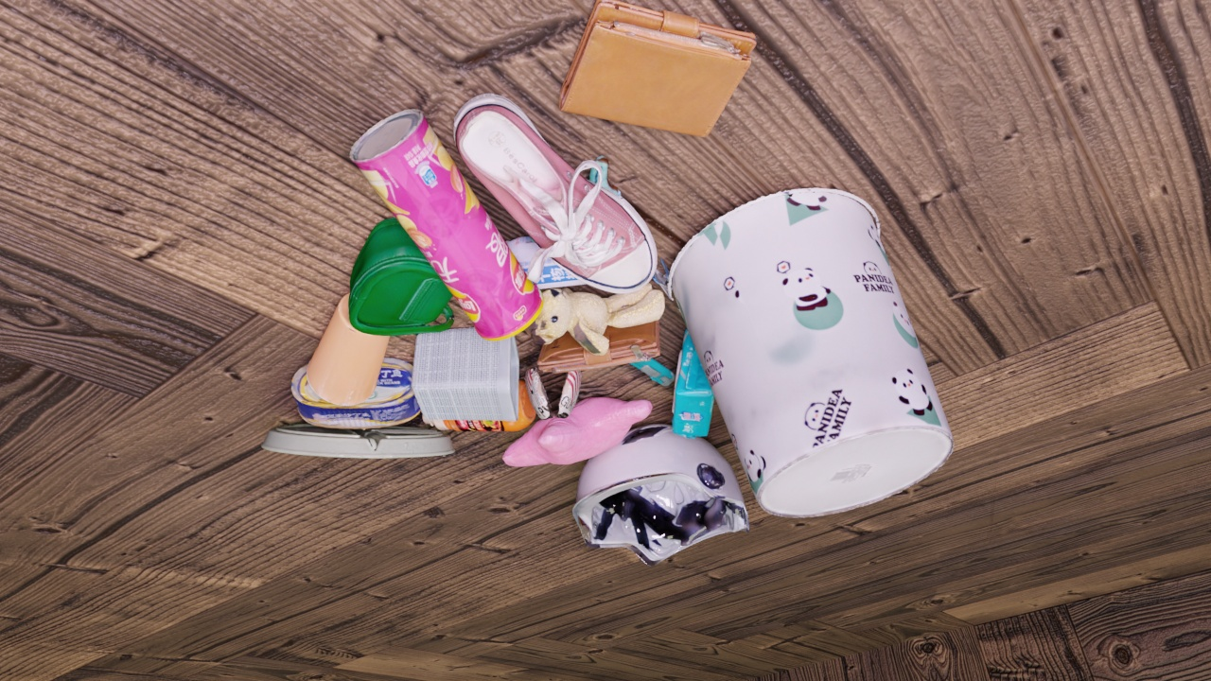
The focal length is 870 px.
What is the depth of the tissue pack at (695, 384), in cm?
104.7
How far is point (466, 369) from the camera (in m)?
0.951
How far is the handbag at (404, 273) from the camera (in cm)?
86.0
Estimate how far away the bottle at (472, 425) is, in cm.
109.9
